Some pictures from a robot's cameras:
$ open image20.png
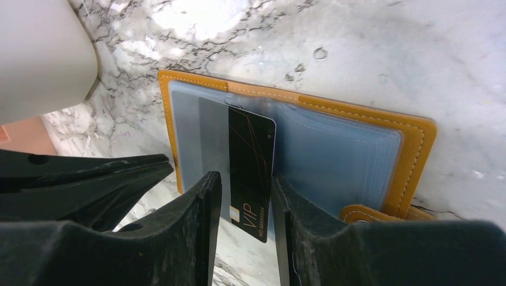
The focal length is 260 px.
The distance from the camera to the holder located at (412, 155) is 10.7 centimetres.
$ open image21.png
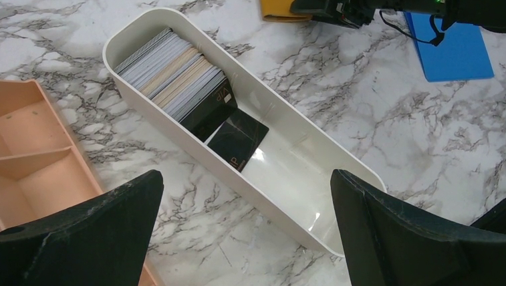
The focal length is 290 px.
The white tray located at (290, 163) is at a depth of 38.4 centimetres.
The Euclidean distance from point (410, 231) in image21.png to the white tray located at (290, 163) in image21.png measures 31.1 centimetres.
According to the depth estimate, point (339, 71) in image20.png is 11.3 centimetres from the camera.
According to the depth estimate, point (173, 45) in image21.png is 33.3 centimetres from the camera.
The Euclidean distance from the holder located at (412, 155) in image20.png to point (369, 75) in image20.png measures 3.8 centimetres.
